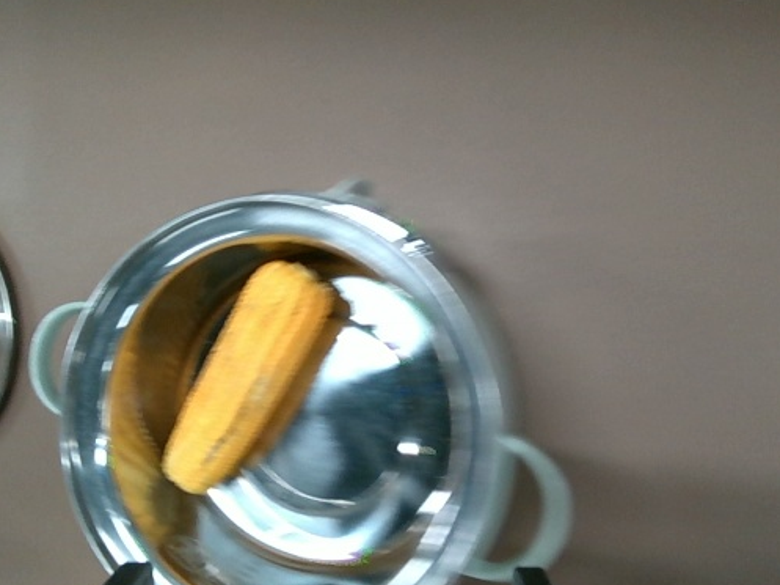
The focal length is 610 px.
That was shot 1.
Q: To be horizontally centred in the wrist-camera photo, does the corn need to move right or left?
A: right
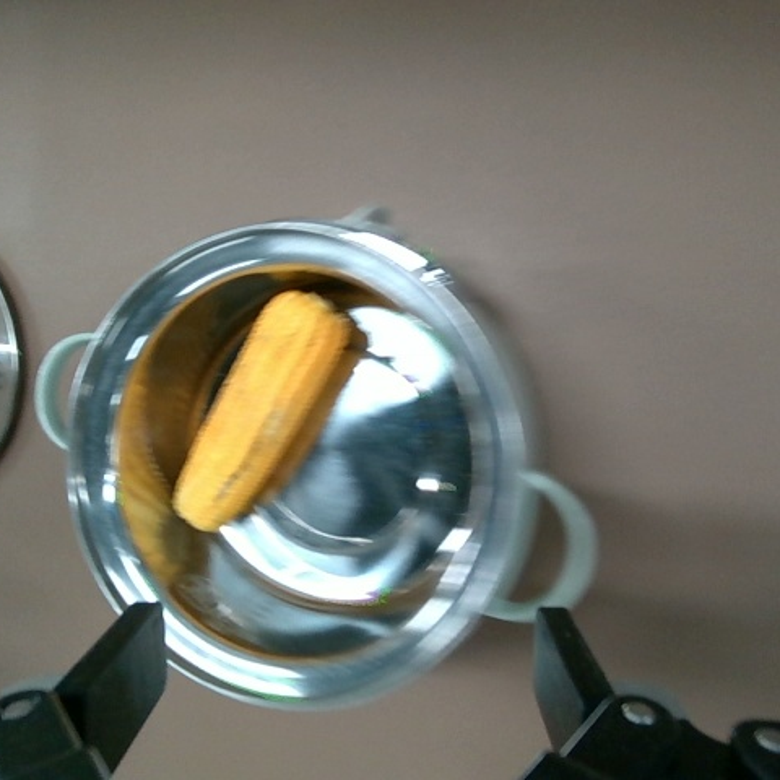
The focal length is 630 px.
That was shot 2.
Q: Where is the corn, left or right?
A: left
